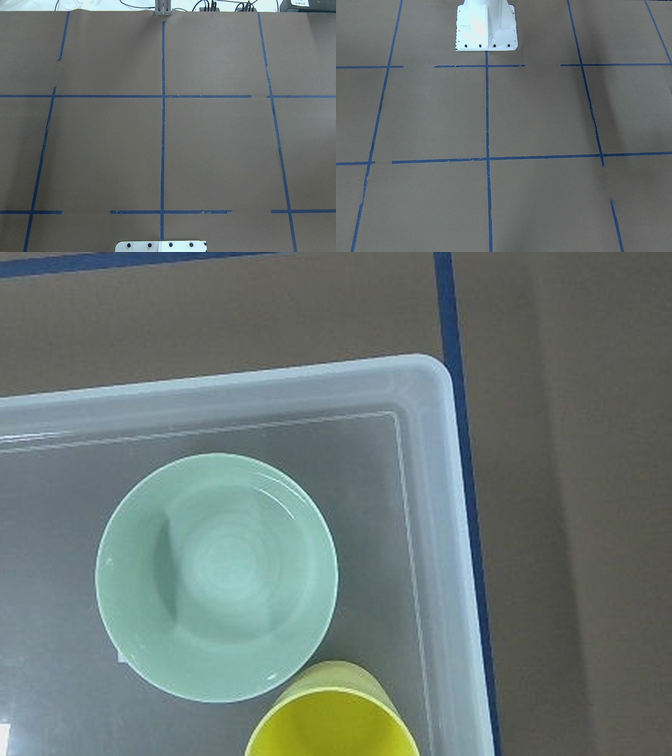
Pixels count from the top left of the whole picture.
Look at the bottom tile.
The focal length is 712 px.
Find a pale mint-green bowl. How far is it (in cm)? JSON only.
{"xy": [214, 575], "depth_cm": 38.6}
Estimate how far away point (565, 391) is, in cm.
39.1
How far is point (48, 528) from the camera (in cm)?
39.7
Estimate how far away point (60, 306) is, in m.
0.408
